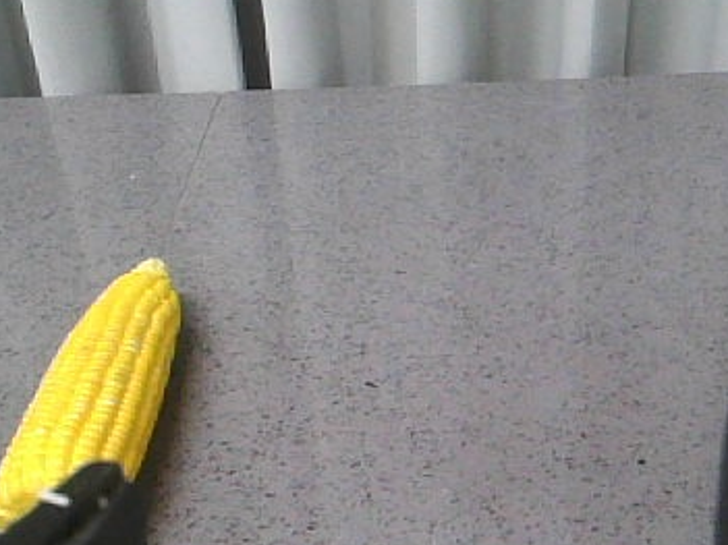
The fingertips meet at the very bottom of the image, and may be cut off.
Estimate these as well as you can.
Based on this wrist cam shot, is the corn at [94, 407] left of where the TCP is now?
yes

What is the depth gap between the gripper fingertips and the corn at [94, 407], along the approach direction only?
approx. 24.5 cm

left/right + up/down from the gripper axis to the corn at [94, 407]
left 12.8 cm, then down 12.3 cm

